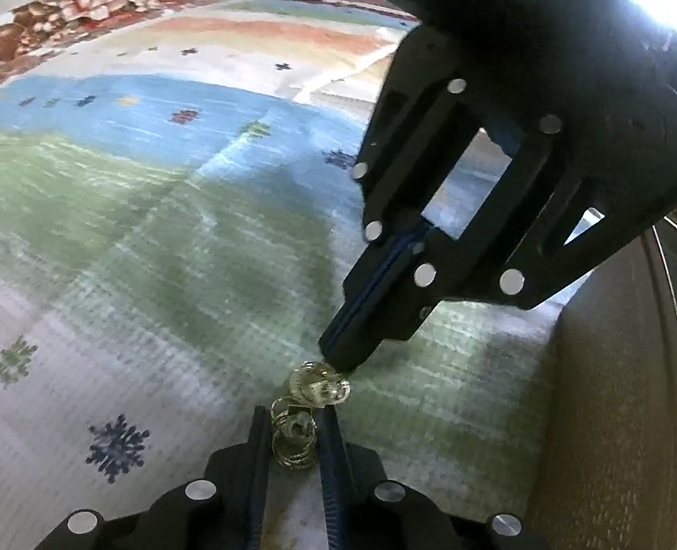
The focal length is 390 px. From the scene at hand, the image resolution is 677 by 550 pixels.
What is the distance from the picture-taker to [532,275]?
8.8 centimetres

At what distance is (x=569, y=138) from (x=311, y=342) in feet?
0.36

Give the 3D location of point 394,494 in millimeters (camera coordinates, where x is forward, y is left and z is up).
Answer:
(73, -13, -47)

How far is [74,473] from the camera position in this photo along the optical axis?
0.09m

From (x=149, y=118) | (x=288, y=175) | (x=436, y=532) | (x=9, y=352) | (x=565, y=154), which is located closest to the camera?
(x=436, y=532)

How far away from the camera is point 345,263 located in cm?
16.8

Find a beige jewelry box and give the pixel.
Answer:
(662, 446)

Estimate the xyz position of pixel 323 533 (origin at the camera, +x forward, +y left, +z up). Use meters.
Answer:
(0.093, 0.003, -0.074)

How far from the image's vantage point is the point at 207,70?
311mm

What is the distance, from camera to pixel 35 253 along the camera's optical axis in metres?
0.14

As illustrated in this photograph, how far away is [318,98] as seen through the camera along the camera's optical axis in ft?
0.93

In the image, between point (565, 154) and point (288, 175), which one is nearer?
point (565, 154)

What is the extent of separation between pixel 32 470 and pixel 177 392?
60 millimetres

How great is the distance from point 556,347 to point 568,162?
10.4 cm

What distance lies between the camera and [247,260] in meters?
0.16

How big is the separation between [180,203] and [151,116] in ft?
0.38

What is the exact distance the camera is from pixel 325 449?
96mm

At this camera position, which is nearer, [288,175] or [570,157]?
[570,157]
